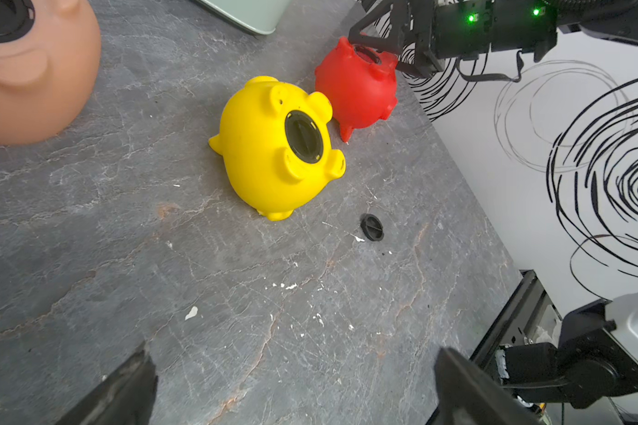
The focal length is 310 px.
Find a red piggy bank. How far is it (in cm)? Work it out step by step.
Position in the image: (356, 80)
Edge pixels: (339, 41), (381, 119)
Span in pixels = sqrt((381 - 339)^2 + (119 - 41)^2) = 89 px
Physical span ≈ 11.3 cm
Distance from the camera = focal length * physical span / span in pixels = 310 * 11.3 / 89 = 39.4 cm
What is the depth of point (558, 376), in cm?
35.9
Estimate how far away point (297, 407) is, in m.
0.253
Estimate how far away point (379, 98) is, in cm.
41.2
